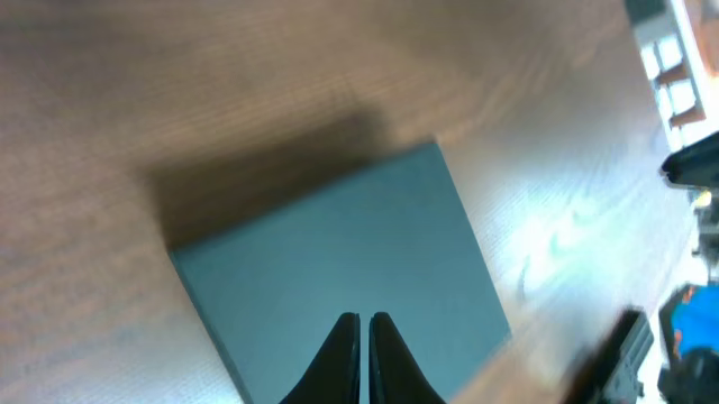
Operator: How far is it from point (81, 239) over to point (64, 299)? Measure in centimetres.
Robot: About 3.8 cm.
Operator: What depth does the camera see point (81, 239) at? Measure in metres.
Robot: About 0.237 m.
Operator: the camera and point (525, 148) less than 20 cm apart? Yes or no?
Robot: No.
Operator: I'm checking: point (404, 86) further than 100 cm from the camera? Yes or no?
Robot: No.
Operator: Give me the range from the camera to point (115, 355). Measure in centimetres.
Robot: About 24.0 cm.
